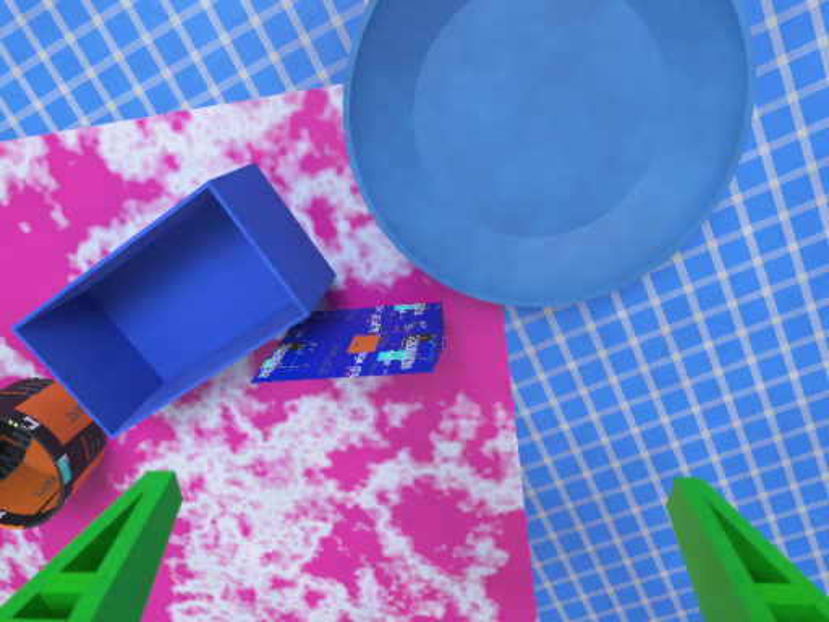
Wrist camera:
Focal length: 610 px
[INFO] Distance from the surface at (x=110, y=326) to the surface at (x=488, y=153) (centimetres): 26.1
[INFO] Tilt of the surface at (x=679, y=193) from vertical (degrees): 55
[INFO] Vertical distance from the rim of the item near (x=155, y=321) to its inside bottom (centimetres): 6.5
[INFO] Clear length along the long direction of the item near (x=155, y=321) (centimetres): 14.0
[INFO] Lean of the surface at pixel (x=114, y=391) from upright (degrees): 0
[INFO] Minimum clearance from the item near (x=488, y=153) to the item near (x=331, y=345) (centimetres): 1.9
